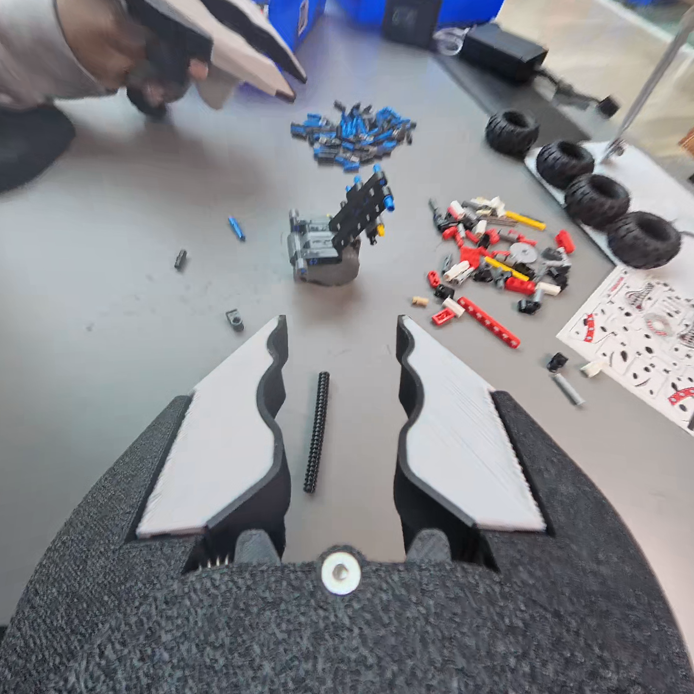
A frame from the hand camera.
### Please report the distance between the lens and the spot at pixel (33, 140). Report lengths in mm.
That's 282 millimetres.

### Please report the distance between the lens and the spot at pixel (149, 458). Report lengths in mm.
That's 74 millimetres.

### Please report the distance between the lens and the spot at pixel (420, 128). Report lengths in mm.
That's 395 millimetres.

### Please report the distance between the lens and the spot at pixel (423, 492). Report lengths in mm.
That's 68 millimetres.

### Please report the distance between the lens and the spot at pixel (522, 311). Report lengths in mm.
That's 271 millimetres.

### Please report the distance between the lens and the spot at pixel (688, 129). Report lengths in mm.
That's 2056 millimetres.

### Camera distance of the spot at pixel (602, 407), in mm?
Maybe 237 millimetres.

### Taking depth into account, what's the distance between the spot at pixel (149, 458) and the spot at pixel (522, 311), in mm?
Close to 273 millimetres.

